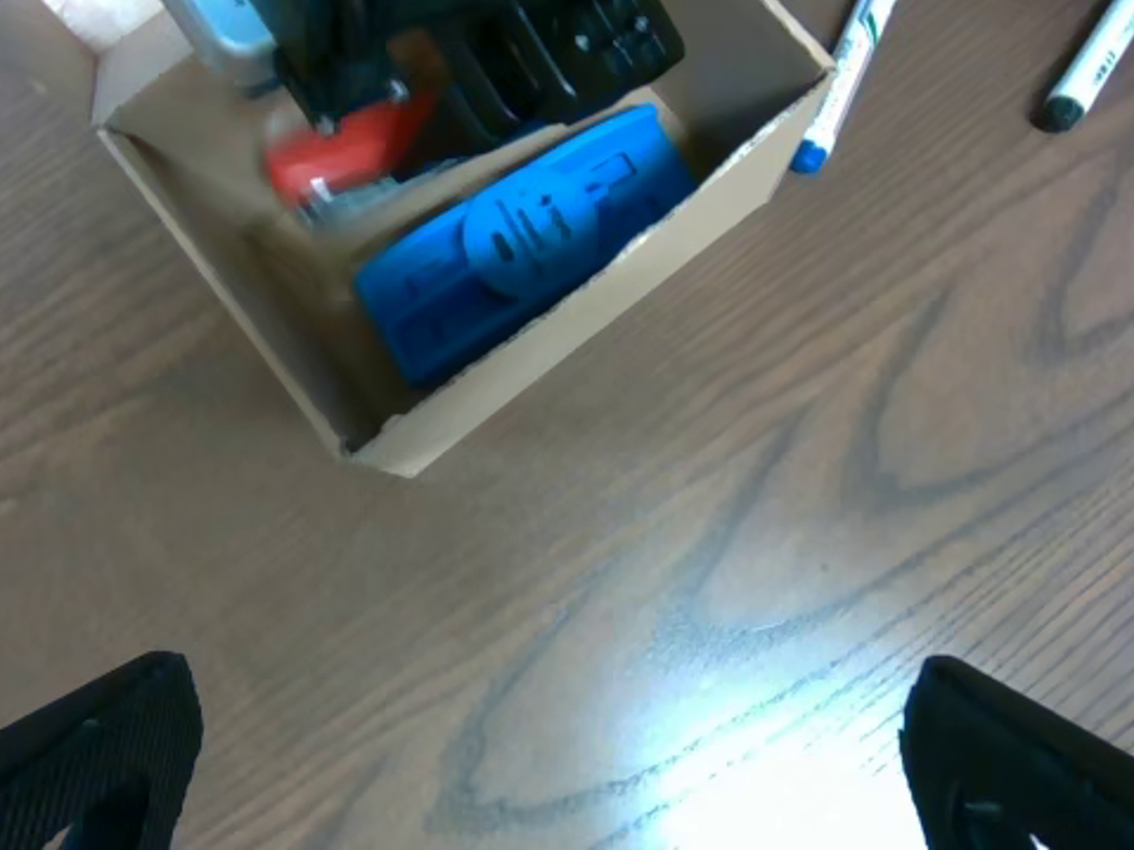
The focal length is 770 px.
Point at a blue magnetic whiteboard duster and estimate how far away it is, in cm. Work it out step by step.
Pixel: (514, 247)
Edge pixels: (382, 337), (671, 144)
Apparent span = sqrt((671 - 382)^2 + (337 - 144)^2) = 348 px
Actual span ≈ 14.3 cm
Distance from the camera = focal length * actual span / apparent span = 770 * 14.3 / 348 = 31.6 cm
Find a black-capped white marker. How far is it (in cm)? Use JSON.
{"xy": [1097, 58], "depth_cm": 31.2}
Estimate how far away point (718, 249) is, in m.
0.327
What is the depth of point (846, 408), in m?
0.315
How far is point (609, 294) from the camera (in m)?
0.268
